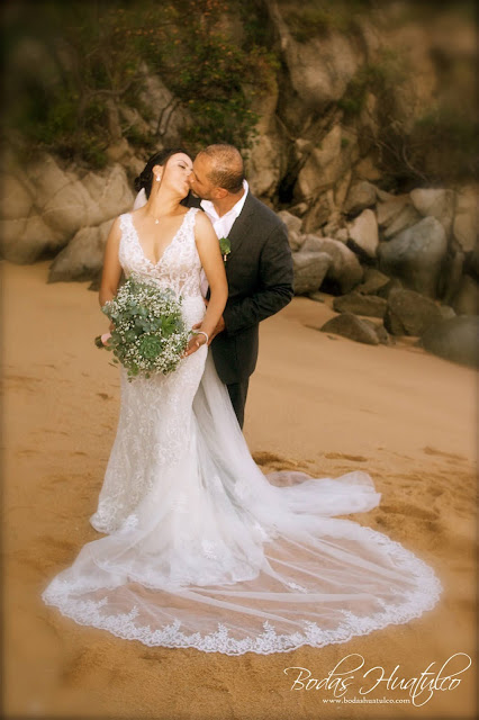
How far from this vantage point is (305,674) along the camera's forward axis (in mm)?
2676

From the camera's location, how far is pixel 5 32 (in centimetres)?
193

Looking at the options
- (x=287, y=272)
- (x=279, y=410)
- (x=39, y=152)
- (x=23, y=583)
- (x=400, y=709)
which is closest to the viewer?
(x=400, y=709)

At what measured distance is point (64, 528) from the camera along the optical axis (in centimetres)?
370

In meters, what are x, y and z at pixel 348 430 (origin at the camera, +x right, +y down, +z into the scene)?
(0.90, 0.59, 5.92)

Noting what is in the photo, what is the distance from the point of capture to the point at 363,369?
320 inches

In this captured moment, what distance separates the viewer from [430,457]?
543cm

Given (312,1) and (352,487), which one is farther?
(312,1)

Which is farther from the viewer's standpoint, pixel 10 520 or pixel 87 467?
pixel 87 467

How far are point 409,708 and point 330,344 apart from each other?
21.9 ft

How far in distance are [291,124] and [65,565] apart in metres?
13.1

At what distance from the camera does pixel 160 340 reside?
316cm

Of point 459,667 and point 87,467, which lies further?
point 87,467

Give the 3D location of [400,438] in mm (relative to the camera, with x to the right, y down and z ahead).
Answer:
(1329, 644, 5852)

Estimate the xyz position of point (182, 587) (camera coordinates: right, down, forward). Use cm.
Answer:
(-25, 99, 309)

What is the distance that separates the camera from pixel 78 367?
654 cm

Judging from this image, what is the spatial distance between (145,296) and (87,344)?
4.24 meters

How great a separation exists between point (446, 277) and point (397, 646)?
39.1 feet

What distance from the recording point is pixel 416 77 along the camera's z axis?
48.9 ft

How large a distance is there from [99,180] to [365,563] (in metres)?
8.97

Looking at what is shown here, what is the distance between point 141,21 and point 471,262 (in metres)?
7.61

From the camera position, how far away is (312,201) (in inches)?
596

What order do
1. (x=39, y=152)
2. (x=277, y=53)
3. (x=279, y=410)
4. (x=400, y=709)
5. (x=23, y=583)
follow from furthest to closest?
1. (x=277, y=53)
2. (x=39, y=152)
3. (x=279, y=410)
4. (x=23, y=583)
5. (x=400, y=709)
